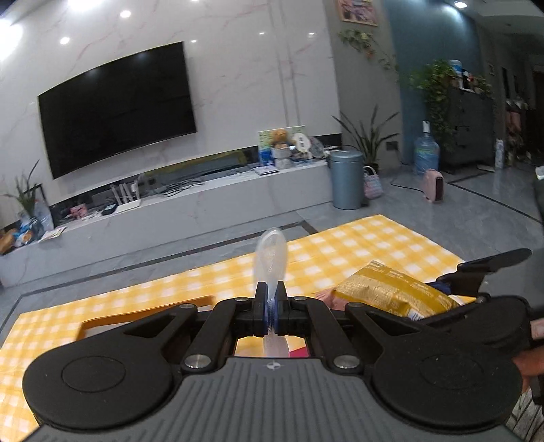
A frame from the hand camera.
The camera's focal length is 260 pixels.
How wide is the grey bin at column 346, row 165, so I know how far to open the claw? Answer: 23.4 cm
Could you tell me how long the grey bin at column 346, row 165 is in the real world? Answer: 42.2 cm
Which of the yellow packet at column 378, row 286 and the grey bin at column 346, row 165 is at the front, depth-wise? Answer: the yellow packet
